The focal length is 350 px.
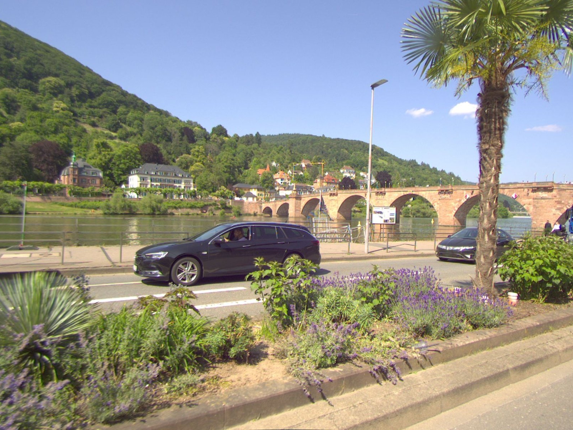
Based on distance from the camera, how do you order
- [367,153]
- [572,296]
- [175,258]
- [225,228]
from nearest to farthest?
[572,296]
[175,258]
[225,228]
[367,153]

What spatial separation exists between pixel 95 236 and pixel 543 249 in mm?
13908

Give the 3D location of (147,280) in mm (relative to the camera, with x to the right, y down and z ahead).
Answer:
(-3293, 1483, 8424)

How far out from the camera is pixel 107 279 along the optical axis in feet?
27.9

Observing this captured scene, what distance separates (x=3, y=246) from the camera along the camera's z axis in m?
11.6

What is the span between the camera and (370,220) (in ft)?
69.4

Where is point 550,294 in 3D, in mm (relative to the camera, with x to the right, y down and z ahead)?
(4543, 1317, 5967)

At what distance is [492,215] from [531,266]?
117cm

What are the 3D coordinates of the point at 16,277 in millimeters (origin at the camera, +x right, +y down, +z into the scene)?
(-6318, 1408, 8367)

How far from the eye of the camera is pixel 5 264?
9.12 meters

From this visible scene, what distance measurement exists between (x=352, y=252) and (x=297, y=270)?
11.2m

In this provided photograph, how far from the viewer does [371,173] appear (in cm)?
1538

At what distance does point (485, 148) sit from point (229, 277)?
21.1 ft

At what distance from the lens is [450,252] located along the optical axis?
14.1 meters

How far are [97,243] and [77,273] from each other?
4596 mm

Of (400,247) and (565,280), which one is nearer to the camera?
(565,280)

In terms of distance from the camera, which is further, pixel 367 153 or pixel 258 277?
pixel 367 153

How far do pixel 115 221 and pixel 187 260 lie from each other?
7.40 m

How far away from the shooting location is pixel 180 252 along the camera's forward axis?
26.7 feet

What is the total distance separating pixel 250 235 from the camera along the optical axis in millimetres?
9043

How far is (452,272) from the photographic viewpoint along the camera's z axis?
34.0 ft

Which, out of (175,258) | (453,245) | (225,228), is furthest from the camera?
(453,245)
